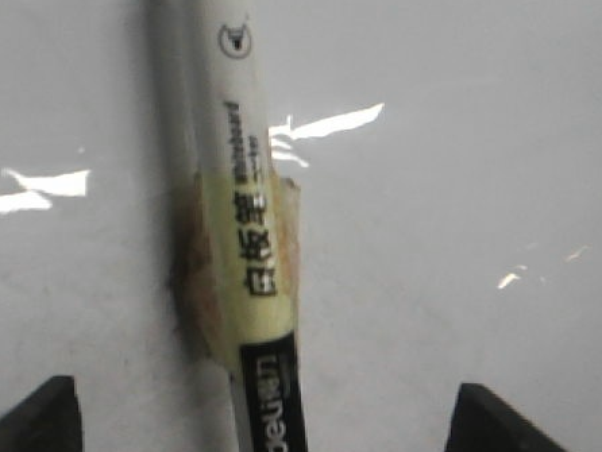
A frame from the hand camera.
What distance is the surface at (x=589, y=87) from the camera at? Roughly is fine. 23 centimeters
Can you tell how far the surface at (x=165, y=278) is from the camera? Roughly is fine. 14 centimeters
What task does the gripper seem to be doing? Probably picking up a whiteboard marker
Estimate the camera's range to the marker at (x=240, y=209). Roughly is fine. 12 centimeters
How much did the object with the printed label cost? Can't tell from the photo
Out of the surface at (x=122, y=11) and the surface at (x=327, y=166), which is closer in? The surface at (x=122, y=11)
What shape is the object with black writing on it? A long, thin cylinder
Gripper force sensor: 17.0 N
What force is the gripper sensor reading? The gripper force sensor reads 17.0 N.
